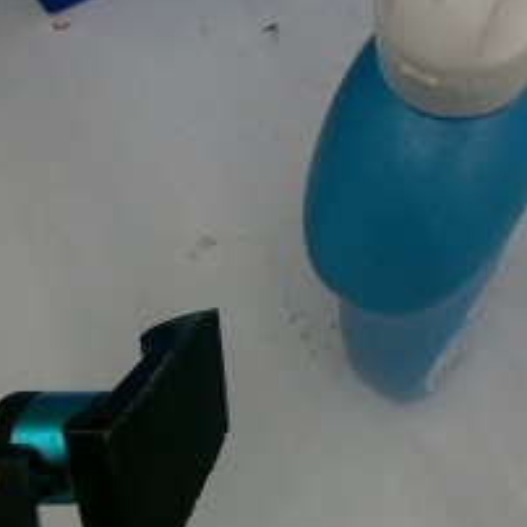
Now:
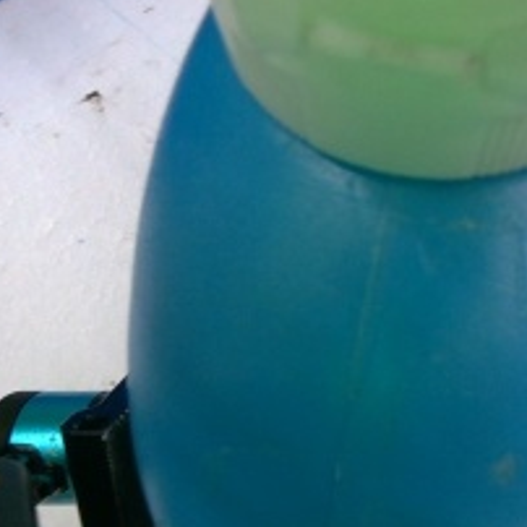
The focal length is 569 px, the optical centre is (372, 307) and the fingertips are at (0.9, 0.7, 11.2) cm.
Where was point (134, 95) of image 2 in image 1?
[301, 33]
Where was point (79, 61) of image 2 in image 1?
out of view
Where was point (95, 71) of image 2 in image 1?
[277, 8]
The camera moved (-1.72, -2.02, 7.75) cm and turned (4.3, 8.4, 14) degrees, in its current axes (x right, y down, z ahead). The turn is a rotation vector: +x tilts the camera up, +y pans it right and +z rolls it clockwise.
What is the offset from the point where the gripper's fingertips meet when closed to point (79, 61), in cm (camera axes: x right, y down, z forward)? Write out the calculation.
Same point in image 1: out of view, so can't triangulate
Depth ≈ 26.8 cm
Right of the camera ≈ -13.9 cm
Down from the camera ≈ -11.7 cm
Offset = (right, down, depth) - fingertips = (-13.9, -11.7, 26.8) - (0.9, 0.7, 11.2) = (-14.8, -12.4, 15.6) cm
If I closed now, would that point be between the fingertips? no
